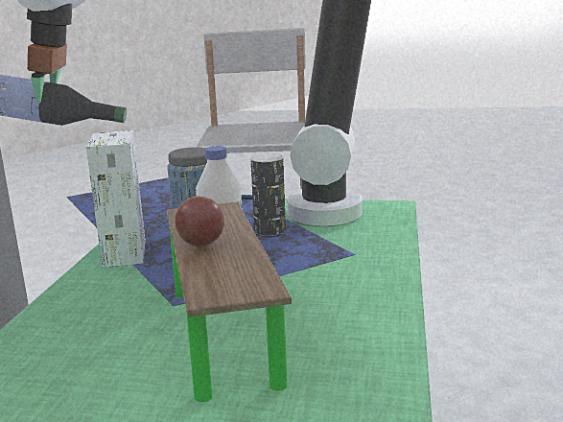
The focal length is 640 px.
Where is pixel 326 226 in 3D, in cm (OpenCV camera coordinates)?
(7.6, 2.7, 109.6)

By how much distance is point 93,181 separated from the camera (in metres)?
0.92

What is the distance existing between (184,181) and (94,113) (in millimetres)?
298

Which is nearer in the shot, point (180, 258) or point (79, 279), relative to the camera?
point (180, 258)

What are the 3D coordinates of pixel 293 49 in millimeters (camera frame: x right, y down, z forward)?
(51, -672, 2663)

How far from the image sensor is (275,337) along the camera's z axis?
632 millimetres

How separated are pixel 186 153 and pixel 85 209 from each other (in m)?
0.34

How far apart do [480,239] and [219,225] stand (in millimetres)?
2139

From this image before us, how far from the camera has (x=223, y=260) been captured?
68.4 cm

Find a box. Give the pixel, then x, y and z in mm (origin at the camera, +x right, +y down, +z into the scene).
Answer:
(116, 198), at (-244, -19, 929)

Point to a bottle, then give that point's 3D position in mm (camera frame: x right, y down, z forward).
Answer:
(24, 100), at (-467, -201, 1131)

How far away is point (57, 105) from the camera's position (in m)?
1.14

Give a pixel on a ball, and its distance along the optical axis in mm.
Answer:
(199, 221), 692 mm

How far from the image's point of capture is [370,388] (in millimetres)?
655

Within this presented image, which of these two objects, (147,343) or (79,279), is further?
(79,279)

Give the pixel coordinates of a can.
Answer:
[268, 194]

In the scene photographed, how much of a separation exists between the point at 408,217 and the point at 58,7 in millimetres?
707

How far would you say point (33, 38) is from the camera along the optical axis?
110.5 centimetres

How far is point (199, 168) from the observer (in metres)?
0.98

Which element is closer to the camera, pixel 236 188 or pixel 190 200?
pixel 190 200

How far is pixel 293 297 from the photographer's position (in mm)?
850
